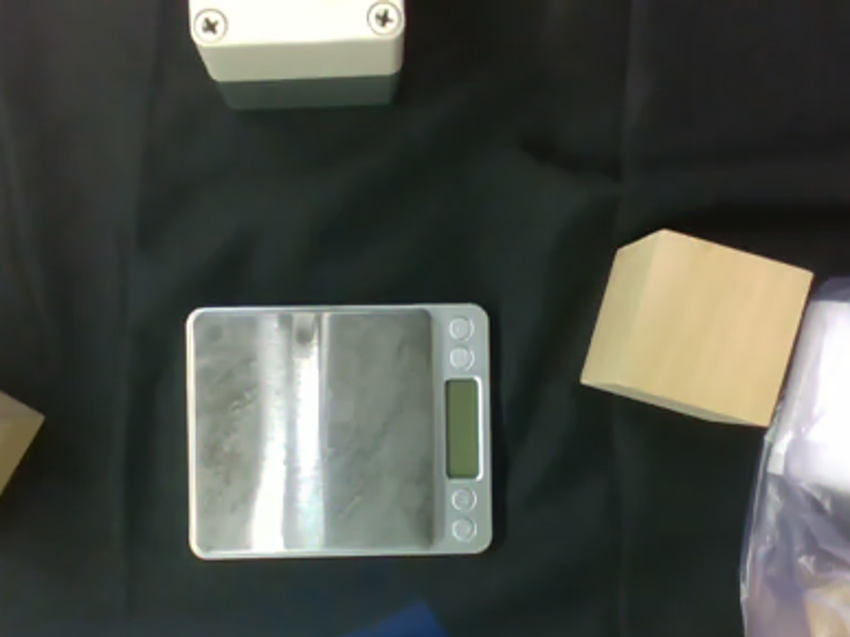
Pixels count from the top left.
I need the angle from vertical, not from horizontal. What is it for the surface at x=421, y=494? 87°
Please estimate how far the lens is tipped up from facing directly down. 5°
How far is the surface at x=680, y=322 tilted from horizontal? 3°
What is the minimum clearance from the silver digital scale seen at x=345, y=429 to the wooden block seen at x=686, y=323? 1.5 inches
